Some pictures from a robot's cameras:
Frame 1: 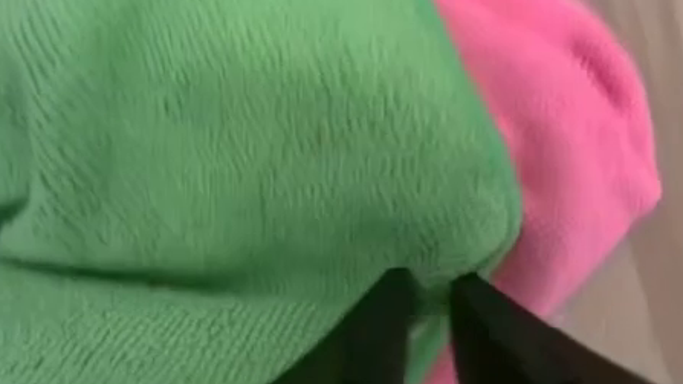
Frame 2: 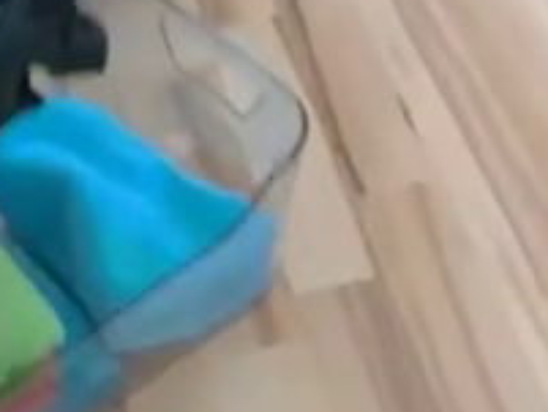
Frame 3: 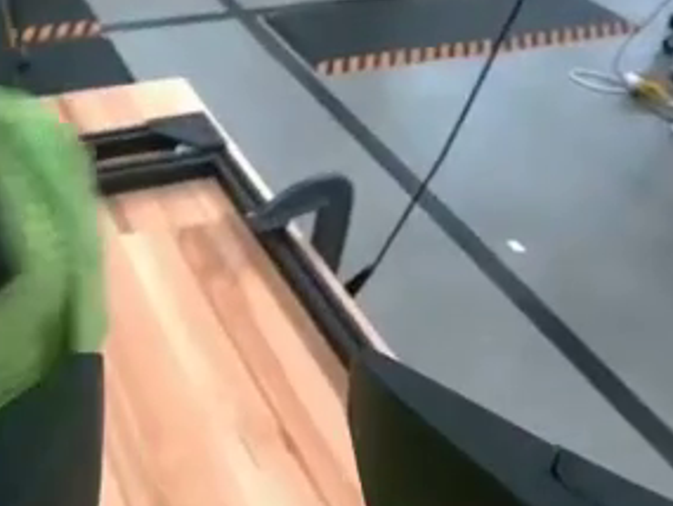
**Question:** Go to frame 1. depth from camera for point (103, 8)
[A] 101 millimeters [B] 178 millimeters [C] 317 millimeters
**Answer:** A

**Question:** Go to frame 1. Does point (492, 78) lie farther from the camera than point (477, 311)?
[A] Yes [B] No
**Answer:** A

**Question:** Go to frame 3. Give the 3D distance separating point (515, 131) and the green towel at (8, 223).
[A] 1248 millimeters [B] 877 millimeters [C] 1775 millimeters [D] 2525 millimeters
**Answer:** D

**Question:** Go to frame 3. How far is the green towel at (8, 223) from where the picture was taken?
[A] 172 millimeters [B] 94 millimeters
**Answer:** B

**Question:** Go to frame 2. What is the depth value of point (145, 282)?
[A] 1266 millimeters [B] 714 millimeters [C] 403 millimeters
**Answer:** C

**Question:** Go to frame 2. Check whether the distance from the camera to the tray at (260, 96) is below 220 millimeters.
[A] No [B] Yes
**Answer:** A

